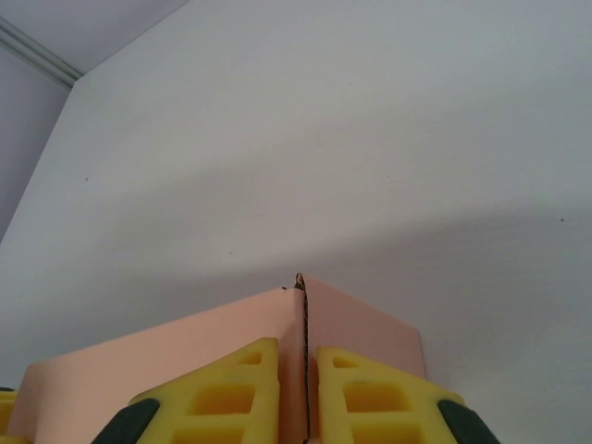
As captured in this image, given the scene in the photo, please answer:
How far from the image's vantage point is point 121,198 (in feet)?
1.331

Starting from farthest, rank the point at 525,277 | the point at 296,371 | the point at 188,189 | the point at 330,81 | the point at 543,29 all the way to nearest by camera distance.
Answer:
the point at 188,189 > the point at 330,81 > the point at 543,29 > the point at 525,277 > the point at 296,371

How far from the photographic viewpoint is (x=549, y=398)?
0.443 feet

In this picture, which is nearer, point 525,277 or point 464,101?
point 525,277

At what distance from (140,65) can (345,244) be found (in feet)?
1.613

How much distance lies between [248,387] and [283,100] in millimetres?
268

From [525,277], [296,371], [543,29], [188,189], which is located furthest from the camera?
[188,189]

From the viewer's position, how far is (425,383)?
7.0 cm

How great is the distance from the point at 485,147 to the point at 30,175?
0.773m

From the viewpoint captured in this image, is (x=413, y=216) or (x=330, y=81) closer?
(x=413, y=216)

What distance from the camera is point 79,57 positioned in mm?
722

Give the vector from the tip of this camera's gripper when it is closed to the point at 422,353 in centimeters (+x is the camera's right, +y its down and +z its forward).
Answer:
(5.6, 2.5, 7.2)

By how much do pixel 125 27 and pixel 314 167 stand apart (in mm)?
599

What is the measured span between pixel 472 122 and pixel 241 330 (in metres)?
0.169

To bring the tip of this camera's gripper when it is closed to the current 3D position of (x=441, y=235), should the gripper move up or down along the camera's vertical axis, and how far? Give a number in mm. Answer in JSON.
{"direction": "up", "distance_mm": 29}

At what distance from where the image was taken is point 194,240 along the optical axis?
0.977 feet

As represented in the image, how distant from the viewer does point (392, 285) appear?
187 mm

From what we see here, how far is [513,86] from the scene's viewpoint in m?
0.190

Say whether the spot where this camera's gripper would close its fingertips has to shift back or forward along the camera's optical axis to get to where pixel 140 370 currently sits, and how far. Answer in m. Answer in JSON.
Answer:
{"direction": "forward", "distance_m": 0.028}

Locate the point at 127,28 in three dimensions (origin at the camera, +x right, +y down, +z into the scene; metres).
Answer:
(-0.309, -0.350, 0.648)

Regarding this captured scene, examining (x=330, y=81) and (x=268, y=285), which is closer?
(x=268, y=285)

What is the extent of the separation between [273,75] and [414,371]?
272mm

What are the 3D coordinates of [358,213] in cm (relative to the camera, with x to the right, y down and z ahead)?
(3.6, -0.5, 21.6)

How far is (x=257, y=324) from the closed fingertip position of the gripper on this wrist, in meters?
0.015

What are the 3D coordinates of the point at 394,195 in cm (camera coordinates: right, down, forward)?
(5.5, -1.5, 20.7)

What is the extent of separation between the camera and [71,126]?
2.047 feet

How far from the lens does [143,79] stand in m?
0.509
